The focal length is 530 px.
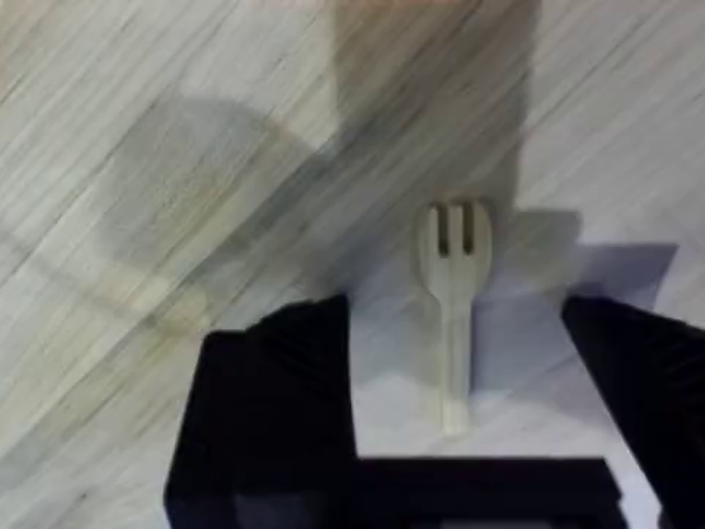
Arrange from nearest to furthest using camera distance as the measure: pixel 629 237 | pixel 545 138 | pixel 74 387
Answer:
pixel 545 138, pixel 629 237, pixel 74 387

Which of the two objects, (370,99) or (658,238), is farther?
(658,238)

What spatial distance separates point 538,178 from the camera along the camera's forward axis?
18.3 centimetres

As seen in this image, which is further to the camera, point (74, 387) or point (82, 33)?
point (74, 387)

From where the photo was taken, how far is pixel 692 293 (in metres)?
0.212

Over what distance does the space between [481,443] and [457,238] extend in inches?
4.50

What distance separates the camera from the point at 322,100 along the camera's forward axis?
16.5 cm

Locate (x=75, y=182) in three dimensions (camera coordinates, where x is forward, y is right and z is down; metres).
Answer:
(0.174, -0.091, -0.027)

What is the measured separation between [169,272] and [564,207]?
14.3cm

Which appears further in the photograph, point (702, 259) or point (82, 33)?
point (702, 259)

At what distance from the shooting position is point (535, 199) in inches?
7.37

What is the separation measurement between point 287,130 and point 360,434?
0.144 metres

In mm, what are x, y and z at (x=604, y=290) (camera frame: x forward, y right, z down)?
(209, 97, 10)

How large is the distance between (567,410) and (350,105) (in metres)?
0.170

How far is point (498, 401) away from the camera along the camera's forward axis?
0.781 ft

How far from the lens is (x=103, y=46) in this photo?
0.502ft

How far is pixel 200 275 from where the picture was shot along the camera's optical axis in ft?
0.642

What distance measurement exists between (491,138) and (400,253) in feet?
0.165

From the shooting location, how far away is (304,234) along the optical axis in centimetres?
18.9

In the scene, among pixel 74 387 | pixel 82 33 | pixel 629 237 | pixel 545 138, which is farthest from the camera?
pixel 74 387

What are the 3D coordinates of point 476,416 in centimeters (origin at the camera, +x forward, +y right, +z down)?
(24.3, 5.6, 6.9)

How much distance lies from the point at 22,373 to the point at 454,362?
0.178m

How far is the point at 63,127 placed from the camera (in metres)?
0.164
